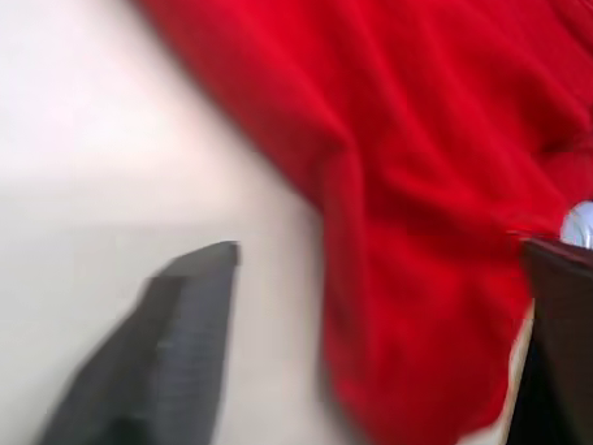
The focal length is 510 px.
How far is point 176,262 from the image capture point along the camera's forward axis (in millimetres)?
91

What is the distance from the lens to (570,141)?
16.2 centimetres

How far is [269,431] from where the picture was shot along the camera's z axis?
0.333 ft

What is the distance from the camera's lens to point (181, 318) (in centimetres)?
7.1

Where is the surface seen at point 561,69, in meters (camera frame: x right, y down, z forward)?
(0.093, -0.054, 0.173)

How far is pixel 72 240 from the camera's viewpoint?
9.5 cm

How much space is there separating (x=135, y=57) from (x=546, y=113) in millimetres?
119

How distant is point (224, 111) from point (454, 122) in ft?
0.19

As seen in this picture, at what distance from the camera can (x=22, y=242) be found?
0.09 m

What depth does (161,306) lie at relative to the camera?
0.236 feet

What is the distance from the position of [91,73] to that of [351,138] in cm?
5.6

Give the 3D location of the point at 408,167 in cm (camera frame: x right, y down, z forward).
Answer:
(2.6, -1.3, 11.8)

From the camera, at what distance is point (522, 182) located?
13.3cm

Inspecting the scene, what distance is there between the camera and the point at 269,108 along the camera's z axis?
0.11 metres

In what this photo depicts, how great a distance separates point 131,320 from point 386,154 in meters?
0.07

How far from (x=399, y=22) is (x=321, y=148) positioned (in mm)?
44

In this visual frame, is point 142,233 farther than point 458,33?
No

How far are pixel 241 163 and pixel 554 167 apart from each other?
0.344ft

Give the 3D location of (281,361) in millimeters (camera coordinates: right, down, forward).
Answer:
(-3, 29, 107)
